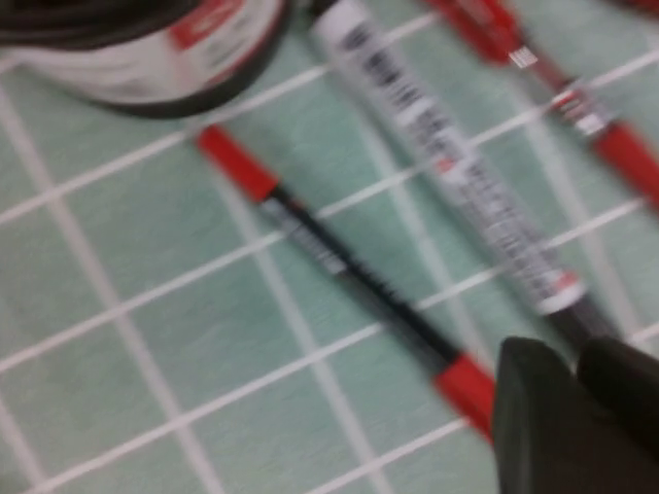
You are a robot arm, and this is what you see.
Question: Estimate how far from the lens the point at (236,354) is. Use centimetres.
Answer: From where the picture was taken, the point at (236,354) is about 19.5 centimetres away.

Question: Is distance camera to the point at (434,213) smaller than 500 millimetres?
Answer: Yes.

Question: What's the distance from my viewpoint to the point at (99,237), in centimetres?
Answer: The estimated depth of the point at (99,237) from the camera is 19.1 centimetres.

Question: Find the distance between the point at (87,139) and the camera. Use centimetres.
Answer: Seen from the camera, the point at (87,139) lies at a depth of 18.7 centimetres.

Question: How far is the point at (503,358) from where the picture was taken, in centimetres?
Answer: In this image, the depth of the point at (503,358) is roughly 10.6 centimetres.

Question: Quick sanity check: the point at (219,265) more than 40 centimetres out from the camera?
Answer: No.

